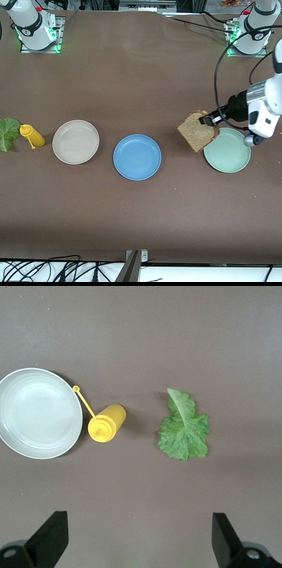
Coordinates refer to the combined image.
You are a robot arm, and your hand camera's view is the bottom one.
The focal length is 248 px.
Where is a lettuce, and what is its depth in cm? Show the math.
Position in the image: (183, 428)
Edge pixels: (179, 460), (192, 399)
Apparent size = √((192 − 179)² + (460 − 399)²) = 62 px
Real size ≈ 13.9 cm
Distance = focal length × real size ÷ apparent size = 248 × 13.9 ÷ 62 = 55.6 cm
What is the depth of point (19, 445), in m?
0.548
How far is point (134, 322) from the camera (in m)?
0.505
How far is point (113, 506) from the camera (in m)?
0.599
